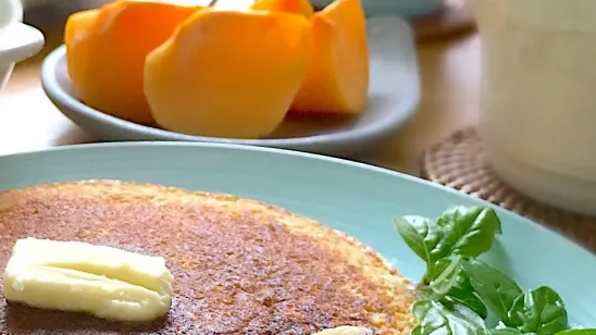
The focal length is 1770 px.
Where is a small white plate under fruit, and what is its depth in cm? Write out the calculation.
Position in the image: (295, 127)
Edge pixels: (66, 114), (419, 95)
Span in the image = √((419 − 66)² + (114 − 95)²) = 354 px
Physical span ≈ 12.6 cm
Distance = focal length × physical span / span in the image = 1770 × 12.6 / 354 = 63.0 cm
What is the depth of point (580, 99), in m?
0.56
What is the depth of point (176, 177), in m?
0.60
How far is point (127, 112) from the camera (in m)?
0.64
